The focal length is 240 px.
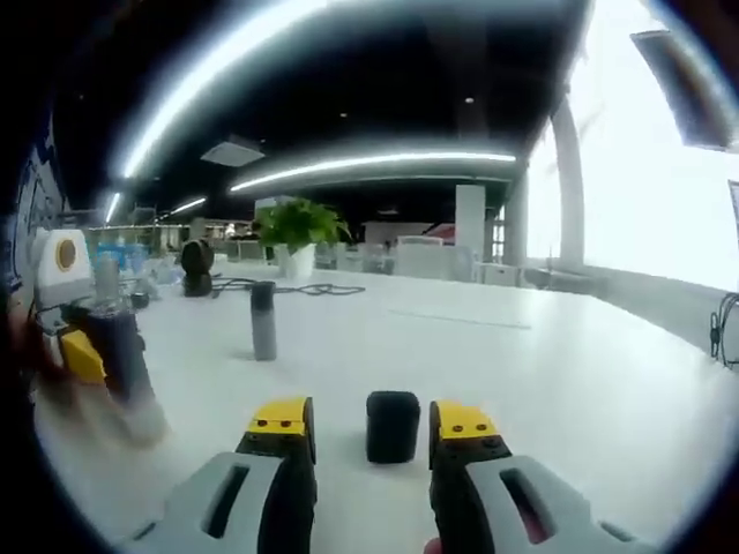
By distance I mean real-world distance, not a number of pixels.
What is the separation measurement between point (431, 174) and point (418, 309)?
4137mm

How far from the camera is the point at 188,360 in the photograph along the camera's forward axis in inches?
7.93

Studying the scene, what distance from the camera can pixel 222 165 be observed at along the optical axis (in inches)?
135.44

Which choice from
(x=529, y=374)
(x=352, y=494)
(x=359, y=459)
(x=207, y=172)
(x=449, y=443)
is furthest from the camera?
(x=207, y=172)

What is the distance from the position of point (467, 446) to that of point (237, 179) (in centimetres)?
532.3

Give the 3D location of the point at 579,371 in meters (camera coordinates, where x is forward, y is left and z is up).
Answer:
(0.204, -0.231, -0.101)

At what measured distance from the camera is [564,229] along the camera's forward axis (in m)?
1.746

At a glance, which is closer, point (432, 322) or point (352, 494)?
point (352, 494)

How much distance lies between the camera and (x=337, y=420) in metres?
0.157

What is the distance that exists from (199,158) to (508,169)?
17.391 ft

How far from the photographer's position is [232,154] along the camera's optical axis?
2.836m

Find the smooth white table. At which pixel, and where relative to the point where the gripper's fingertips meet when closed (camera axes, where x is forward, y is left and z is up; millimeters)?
[554, 369], offset (90, -188, -43)

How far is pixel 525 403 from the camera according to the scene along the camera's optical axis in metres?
0.167

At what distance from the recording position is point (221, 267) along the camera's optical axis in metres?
1.095

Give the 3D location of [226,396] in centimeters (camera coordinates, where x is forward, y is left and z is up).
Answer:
(16.1, 12.9, -9.4)

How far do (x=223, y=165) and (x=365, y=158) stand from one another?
2.692 metres

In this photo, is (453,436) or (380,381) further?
(380,381)

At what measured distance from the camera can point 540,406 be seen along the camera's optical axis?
0.158m

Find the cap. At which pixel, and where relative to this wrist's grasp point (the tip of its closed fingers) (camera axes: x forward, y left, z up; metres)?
(394, 426), offset (-0.013, 0.004, -0.020)
